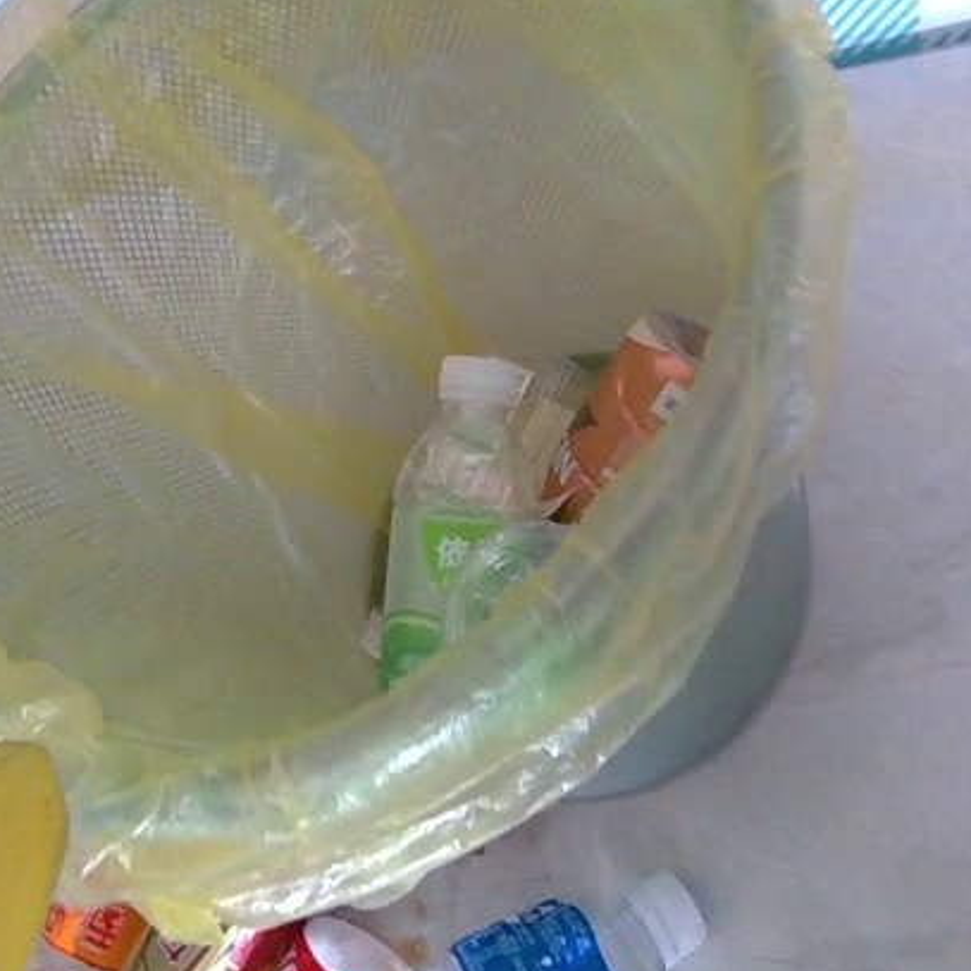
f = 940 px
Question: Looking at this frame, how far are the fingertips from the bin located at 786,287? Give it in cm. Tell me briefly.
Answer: 10.0 centimeters from the fingertips.

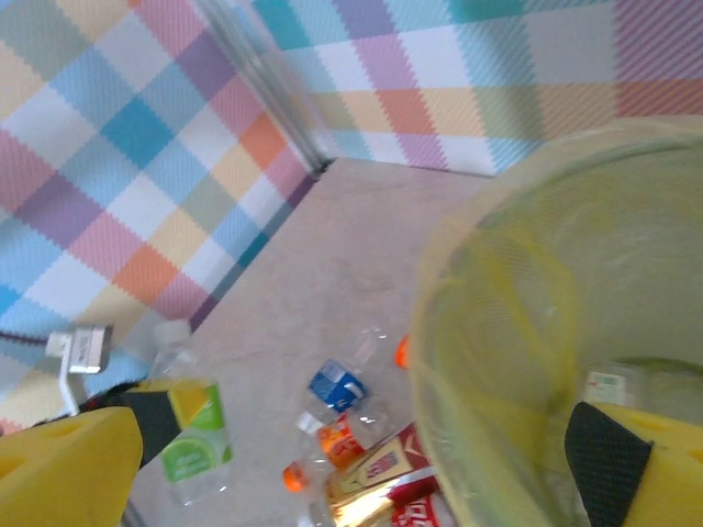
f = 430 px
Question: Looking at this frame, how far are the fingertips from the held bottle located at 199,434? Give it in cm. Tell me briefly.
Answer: 32.8 centimeters from the fingertips.

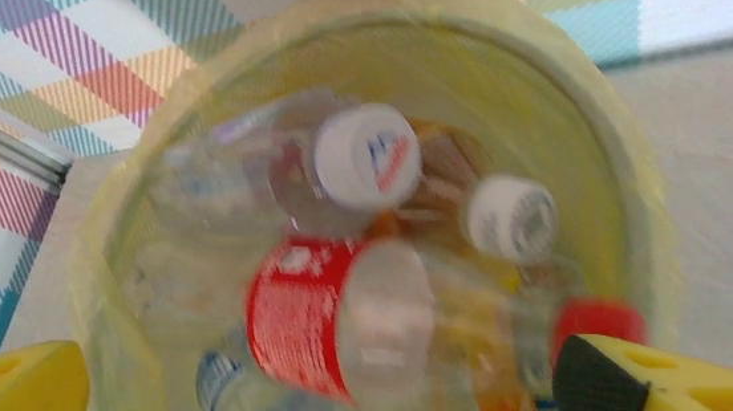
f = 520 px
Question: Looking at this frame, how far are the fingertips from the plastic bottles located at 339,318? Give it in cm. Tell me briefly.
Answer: 8.2 centimeters from the fingertips.

